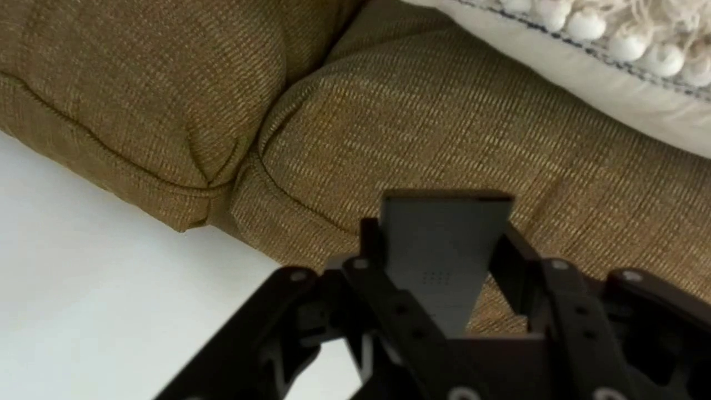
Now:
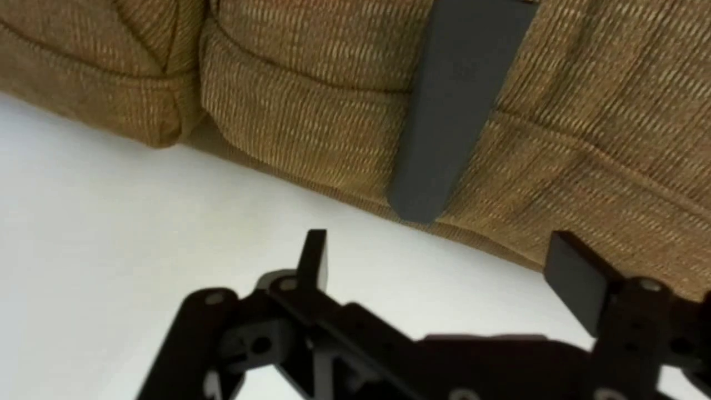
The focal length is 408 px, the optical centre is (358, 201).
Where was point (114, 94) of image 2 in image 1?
[163, 196]
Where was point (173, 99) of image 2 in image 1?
[208, 203]
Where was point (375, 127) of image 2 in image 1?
hidden
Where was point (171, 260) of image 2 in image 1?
[163, 320]
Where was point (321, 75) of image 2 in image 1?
[334, 219]
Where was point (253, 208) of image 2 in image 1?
[244, 282]
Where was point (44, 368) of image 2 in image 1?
out of view
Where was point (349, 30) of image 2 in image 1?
[363, 195]
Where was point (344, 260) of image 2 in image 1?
hidden
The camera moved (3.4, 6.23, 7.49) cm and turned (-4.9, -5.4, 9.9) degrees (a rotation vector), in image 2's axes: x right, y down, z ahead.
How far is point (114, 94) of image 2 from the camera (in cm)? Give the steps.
Same point in image 1: (163, 196)
Lens distortion: small
Without the rotation = (163, 196) rotated by (4.9, 5.4, -9.9) degrees = (207, 191)
Shift in y = 191 − 94 = 97 px
Pixels from centre = 191 − 201 = -10 px
Depth = (focal length × move down − pixels from centre × move ahead) / shift = (408 × 6.23 − (-10) × 7.49) / 97 = (2541.84 − (-74.9)) / 97 = 2616.74 / 97 = 27.0 cm
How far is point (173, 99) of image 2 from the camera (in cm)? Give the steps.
Same point in image 1: (208, 203)
Lens distortion: small
Without the rotation = (208, 203) rotated by (4.9, 5.4, -9.9) degrees = (250, 190)
Shift in y = 190 − 99 = 91 px
Pixels from centre = 190 − 201 = -11 px
Depth = (focal length × move down − pixels from centre × move ahead) / shift = (408 × 6.23 − (-11) × 7.49) / 91 = (2541.84 − (-82.39)) / 91 = 2624.23 / 91 = 28.8 cm
